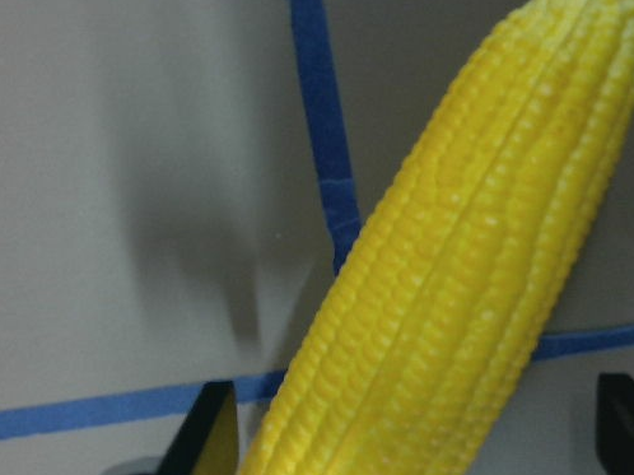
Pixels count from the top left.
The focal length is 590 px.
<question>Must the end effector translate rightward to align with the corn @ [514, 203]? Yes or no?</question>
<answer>Yes</answer>
